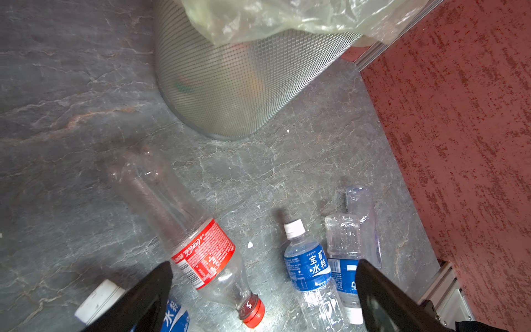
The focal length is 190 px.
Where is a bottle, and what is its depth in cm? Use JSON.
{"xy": [305, 258], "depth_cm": 27.3}
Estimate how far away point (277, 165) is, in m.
0.376
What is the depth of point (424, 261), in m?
0.529
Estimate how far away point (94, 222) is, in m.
0.215
